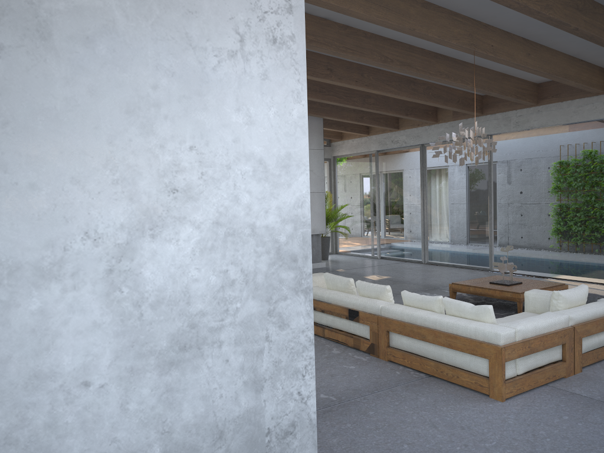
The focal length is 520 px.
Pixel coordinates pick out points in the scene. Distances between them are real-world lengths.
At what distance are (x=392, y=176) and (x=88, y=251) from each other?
11792 millimetres

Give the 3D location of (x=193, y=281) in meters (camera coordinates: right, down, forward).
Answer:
(-0.34, 0.17, 1.62)

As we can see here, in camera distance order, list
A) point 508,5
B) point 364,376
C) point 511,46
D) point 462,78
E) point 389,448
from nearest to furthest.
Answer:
point 389,448 < point 364,376 < point 508,5 < point 511,46 < point 462,78

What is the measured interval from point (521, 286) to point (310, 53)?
4566 mm

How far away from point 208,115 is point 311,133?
10.2 m

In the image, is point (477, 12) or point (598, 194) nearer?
point (477, 12)

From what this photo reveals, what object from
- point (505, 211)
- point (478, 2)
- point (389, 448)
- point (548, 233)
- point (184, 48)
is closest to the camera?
point (184, 48)

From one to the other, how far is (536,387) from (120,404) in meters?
3.66

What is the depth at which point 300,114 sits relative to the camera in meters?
1.82

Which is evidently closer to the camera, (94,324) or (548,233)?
(94,324)

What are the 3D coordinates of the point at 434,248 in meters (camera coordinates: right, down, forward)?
(2.99, 0.49, 11.82)

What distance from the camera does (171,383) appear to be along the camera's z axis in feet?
5.23

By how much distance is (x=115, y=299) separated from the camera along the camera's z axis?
4.91 ft

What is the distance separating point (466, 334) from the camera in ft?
13.9

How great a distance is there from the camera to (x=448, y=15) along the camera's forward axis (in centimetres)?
634

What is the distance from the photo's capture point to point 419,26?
6071 mm

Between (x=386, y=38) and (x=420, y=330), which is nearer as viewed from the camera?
(x=420, y=330)

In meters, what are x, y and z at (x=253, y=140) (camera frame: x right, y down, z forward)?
(-0.16, -0.28, 1.73)

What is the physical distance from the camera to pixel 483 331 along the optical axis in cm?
409

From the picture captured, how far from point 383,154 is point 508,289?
22.8 feet

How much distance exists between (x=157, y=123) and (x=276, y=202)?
0.47 m

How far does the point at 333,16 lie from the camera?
6700 millimetres

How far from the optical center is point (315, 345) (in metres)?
5.62
